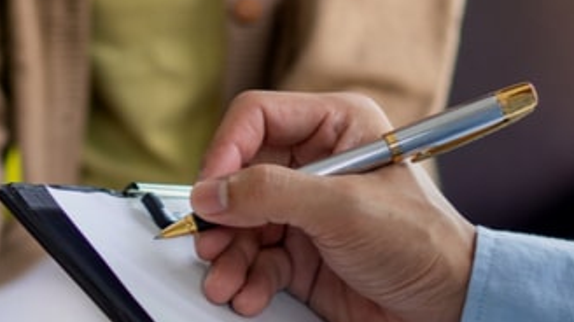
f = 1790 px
### 1.1 inches of clearance, enough for the pen at (413, 140)?
Yes.

### The pen at (413, 140) length in inches? Just the number.
5.6

### How far off is the pen at (413, 140) from whoever took this picture in inches? Just the number.
25.0

